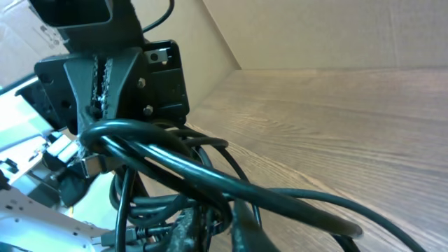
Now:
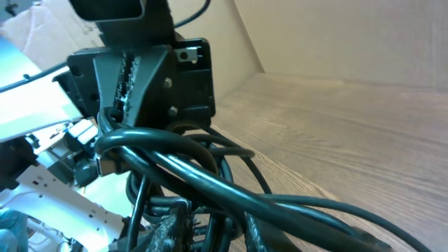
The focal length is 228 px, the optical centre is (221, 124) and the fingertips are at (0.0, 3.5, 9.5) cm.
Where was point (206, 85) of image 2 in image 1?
[178, 83]
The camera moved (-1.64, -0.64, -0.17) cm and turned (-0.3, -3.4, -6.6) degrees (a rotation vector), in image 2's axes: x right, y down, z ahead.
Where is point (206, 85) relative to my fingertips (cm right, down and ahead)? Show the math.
Match in image 1: (178, 83)
Lens distortion: small
With the camera's turn undone = (178, 83) rotated by (0.3, 3.4, 6.6) degrees = (197, 78)
Disparity in x = 197 - 206 = -9 px, too small to triangulate
Depth by eye ≈ 17.9 cm
Right of the camera = (x - centre x) × depth / focal length = (206 - 221) × 17.9 / 228 = -1.2 cm
Down from the camera = (y - centre y) × depth / focal length = (85 - 124) × 17.9 / 228 = -3.1 cm
Offset = (right, down, depth) - fingertips = (-1.2, -3.1, 17.9) - (0.0, 3.5, 9.5) = (-1.2, -6.6, 8.4) cm
Is that point where the fingertips would close? no
